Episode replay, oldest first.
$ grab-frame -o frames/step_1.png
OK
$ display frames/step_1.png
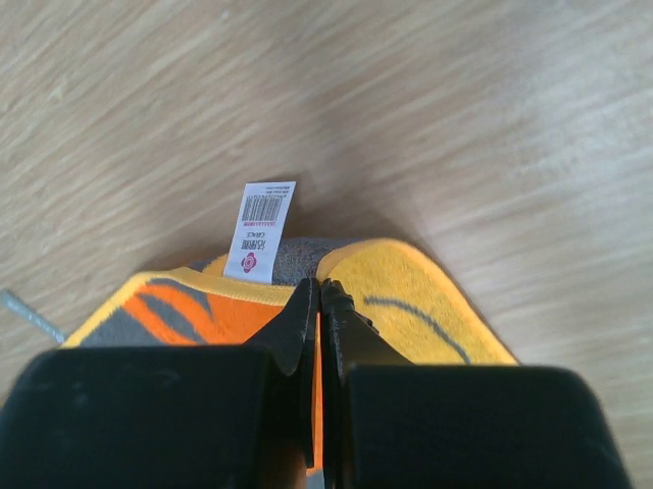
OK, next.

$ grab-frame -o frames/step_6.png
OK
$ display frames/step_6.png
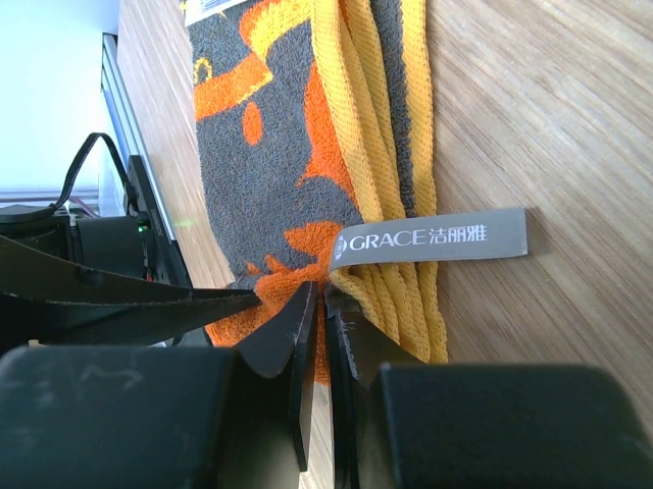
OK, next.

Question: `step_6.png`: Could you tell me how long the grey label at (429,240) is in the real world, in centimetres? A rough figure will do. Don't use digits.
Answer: Five centimetres.

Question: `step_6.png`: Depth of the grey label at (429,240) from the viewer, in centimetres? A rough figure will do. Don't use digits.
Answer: Eleven centimetres.

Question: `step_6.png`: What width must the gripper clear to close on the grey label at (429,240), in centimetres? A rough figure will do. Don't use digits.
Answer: One centimetre.

